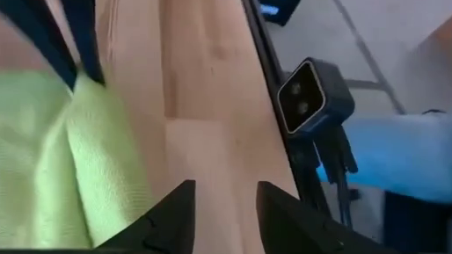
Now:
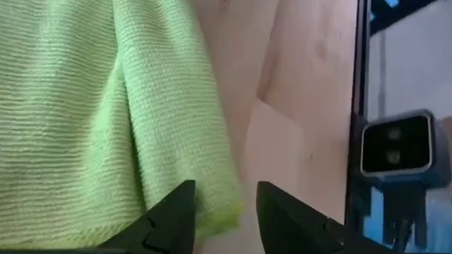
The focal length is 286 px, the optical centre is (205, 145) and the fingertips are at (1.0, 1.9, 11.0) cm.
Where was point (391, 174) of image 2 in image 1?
[307, 122]
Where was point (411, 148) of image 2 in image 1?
[310, 93]
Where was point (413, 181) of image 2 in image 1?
[326, 119]
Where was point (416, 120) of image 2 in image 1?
[304, 69]
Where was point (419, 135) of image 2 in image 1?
[311, 80]
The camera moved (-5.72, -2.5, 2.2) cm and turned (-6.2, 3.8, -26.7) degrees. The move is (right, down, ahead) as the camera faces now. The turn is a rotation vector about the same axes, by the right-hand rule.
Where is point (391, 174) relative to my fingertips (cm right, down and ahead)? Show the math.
Same point in image 1: (307, 122)
Lens distortion: small
Without the rotation = (307, 122) rotated by (6.2, -3.8, 26.7) degrees = (294, 136)
Shift in x = 294 - 391 = -97 px
Pixels from centre = 294 - 205 = 89 px
Depth = (focal length · move right - pixels from centre · move ahead) / shift = (286 · (-5.72) - 89 · 2.2) / (-97) = (-1635.92 - 195.8) / (-97) = -1831.72 / (-97) = 18.9 cm
Right of the camera = (x - centre x) · depth / focal length = (391 - 205) · 18.9 / 286 = 12.3 cm
Down from the camera = (y - centre y) · depth / focal length = (174 - 145) · 18.9 / 286 = 1.9 cm
From the fingertips = (right, down, depth) - fingertips = (12.3, 1.9, 18.9) - (1.0, 1.9, 11.0) = (11.3, 0.0, 7.9) cm
Between the fingers? no
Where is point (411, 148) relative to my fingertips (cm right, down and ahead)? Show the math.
Same point in image 1: (310, 93)
Lens distortion: small
Without the rotation = (310, 93) rotated by (6.2, -3.8, 26.7) degrees = (310, 112)
Shift in x = 310 - 411 = -101 px
Pixels from centre = 310 - 205 = 105 px
Depth = (focal length · move right - pixels from centre · move ahead) / shift = (286 · (-5.72) - 105 · 2.2) / (-101) = (-1635.92 - 231) / (-101) = -1866.92 / (-101) = 18.5 cm
Right of the camera ≈ 13.5 cm
Down from the camera ≈ 0.1 cm
From the fingertips = (right, down, depth) - fingertips = (13.5, 0.1, 18.5) - (1.0, 1.9, 11.0) = (12.5, -1.8, 7.5) cm
Between the fingers? no
